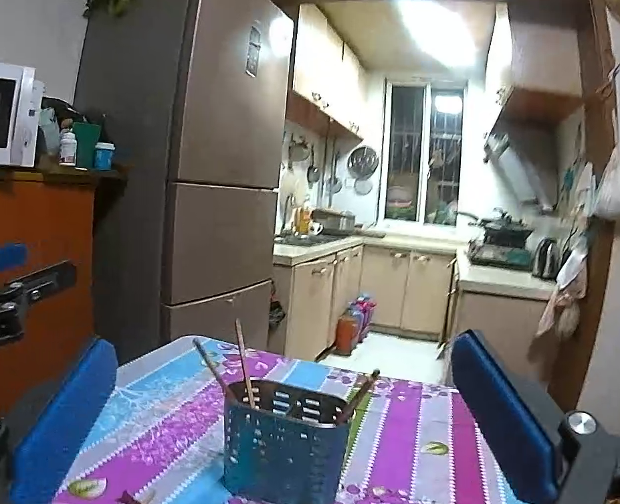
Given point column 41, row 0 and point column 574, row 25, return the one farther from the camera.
point column 574, row 25
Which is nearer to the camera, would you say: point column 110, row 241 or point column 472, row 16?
point column 110, row 241
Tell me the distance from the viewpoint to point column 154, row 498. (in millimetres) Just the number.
413
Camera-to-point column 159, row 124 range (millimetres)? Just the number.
1090
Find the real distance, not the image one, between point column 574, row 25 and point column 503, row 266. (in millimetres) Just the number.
1365
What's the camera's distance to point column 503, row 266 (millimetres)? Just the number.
2173
